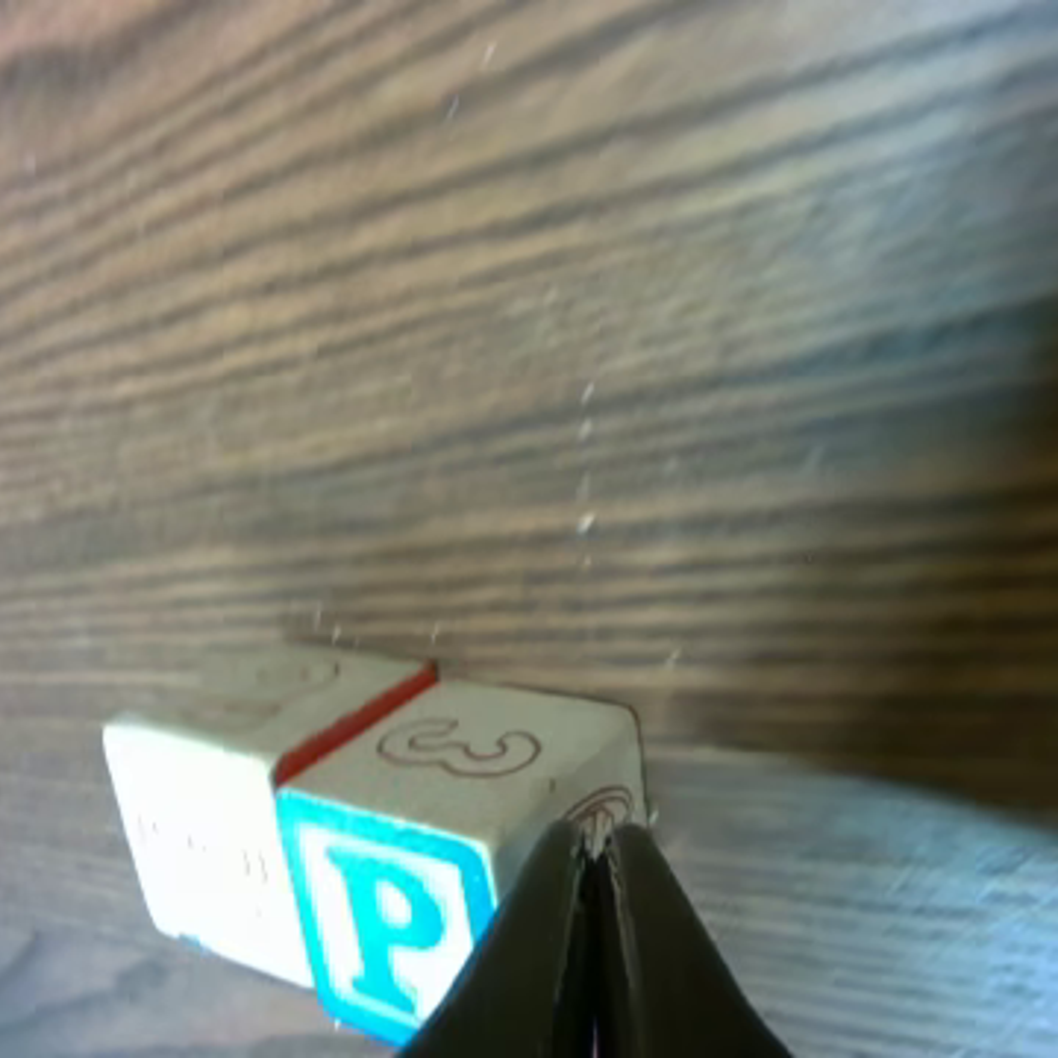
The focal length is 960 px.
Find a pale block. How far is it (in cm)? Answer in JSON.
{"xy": [192, 753], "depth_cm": 11.0}
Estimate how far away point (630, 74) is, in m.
0.09
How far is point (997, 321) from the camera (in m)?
0.08
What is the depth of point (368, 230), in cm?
11.4
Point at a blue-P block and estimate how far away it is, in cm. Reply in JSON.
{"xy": [395, 883], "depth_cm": 9.7}
